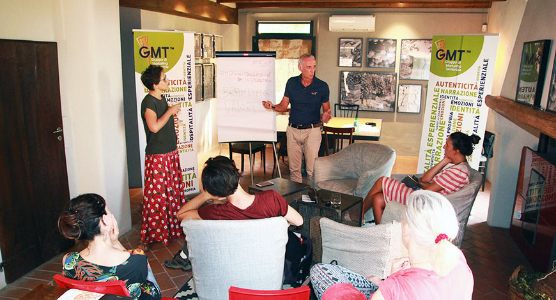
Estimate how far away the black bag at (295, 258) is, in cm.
305.7
